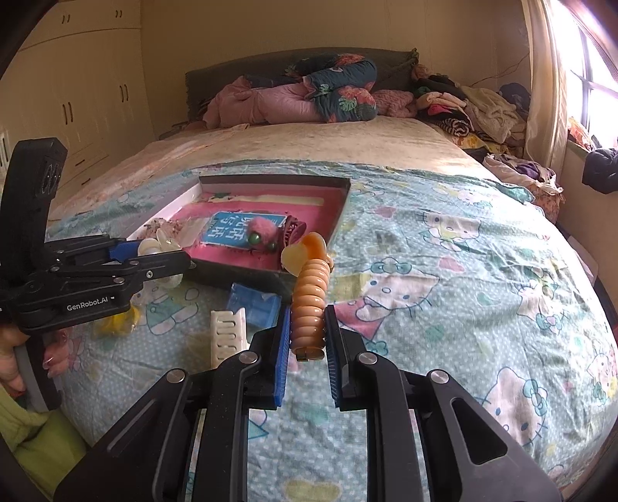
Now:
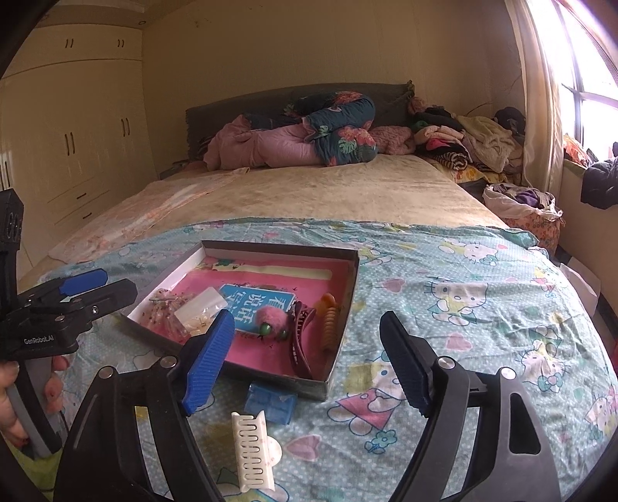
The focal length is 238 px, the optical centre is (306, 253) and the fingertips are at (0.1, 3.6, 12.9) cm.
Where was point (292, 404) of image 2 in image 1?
[274, 305]
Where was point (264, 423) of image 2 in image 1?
[244, 320]
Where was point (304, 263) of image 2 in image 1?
[297, 192]
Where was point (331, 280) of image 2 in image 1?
[322, 206]
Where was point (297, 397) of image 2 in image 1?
[280, 300]
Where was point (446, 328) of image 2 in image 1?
[437, 250]
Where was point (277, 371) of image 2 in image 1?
[260, 267]
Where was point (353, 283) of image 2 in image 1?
[344, 205]
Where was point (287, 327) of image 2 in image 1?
[276, 239]
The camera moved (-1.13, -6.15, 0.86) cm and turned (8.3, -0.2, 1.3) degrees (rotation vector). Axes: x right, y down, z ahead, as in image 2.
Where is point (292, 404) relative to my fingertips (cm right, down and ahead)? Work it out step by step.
Same point in image 1: (274, 305)
Lens distortion: too large to triangulate
Estimated depth ≈ 17.6 cm
Right of the camera ≈ -1.2 cm
Down from the camera ≈ 13.2 cm
From the fingertips = (right, down, depth) - fingertips = (-1.2, 13.2, 17.6) - (0.1, 3.6, 12.9) = (-1.3, 9.6, 4.7) cm
Is that point where the fingertips would close? no
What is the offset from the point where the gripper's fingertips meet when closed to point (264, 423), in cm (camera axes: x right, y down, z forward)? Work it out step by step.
Same point in image 1: (244, 320)
Lens distortion: too large to triangulate
Estimated depth ≈ 15.5 cm
Right of the camera ≈ -3.4 cm
Down from the camera ≈ 13.8 cm
From the fingertips = (right, down, depth) - fingertips = (-3.4, 13.8, 15.5) - (0.1, 3.6, 12.9) = (-3.5, 10.2, 2.6) cm
Is that point where the fingertips would close? no
